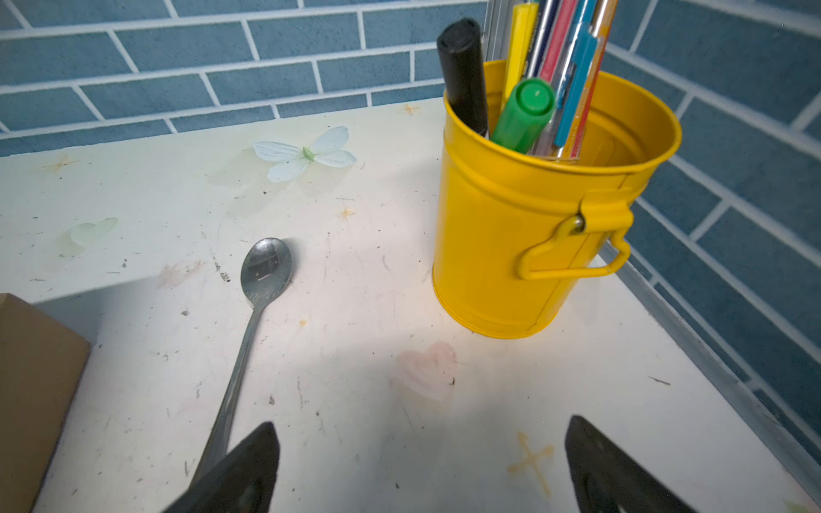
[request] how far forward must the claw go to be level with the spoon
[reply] 12.1 cm ahead.
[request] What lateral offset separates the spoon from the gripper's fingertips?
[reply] Roughly 10.4 cm left.
